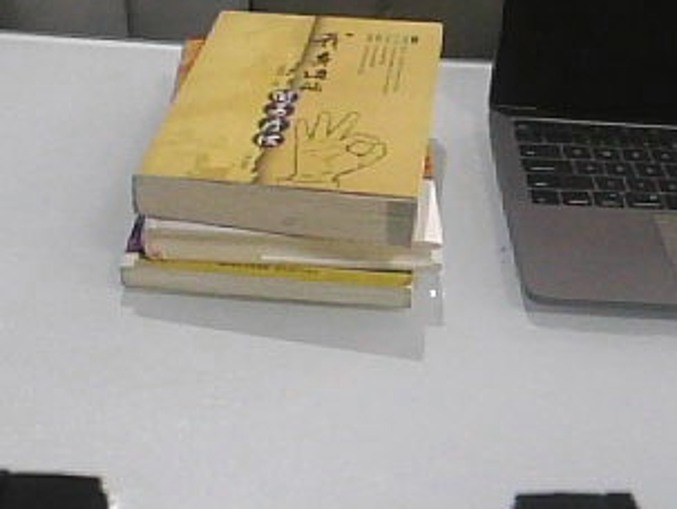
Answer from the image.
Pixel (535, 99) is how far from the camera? It's about 29.5 inches away.
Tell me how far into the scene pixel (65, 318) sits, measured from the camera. Depth: 21.9 inches.
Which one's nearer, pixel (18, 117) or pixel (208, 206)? Pixel (208, 206).
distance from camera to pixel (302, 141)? Depth: 23.0 inches.
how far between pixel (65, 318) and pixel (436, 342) Straight line: 7.5 inches.
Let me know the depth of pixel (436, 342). That's 22.0 inches.
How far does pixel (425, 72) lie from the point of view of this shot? About 25.7 inches from the camera.
